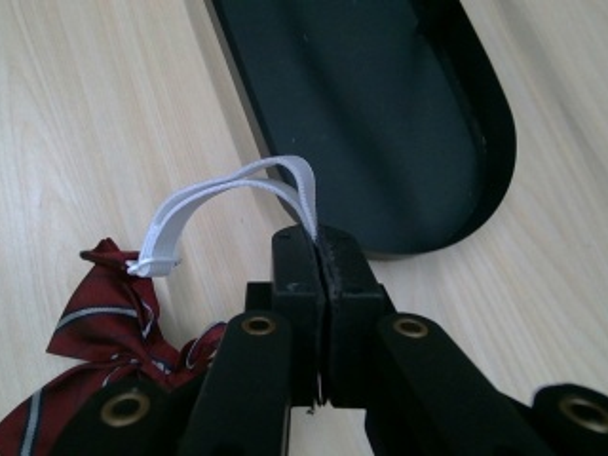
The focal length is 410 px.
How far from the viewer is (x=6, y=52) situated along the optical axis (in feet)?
0.80

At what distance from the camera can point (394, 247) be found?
0.873 ft

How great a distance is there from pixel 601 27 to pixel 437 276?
24.8cm

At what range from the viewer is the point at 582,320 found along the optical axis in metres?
0.28

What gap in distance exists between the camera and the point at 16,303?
217mm

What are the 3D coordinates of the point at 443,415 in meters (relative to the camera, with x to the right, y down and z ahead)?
(0.017, 0.023, 0.053)

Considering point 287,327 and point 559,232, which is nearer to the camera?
point 287,327

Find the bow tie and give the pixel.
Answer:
[103,322]

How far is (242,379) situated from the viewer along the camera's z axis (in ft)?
0.19

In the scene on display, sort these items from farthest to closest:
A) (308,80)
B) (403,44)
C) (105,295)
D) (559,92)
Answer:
1. (559,92)
2. (403,44)
3. (308,80)
4. (105,295)

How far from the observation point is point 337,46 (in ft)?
0.95

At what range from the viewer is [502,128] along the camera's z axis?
276 millimetres

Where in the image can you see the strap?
(166, 228)

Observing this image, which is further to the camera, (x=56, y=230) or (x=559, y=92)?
(x=559, y=92)

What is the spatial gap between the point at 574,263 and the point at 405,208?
0.12 meters

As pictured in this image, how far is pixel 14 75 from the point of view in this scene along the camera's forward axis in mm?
243

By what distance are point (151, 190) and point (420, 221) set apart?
17.2 centimetres

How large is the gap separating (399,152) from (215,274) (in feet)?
0.47

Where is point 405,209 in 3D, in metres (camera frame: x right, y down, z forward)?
(0.065, -0.012, 0.273)
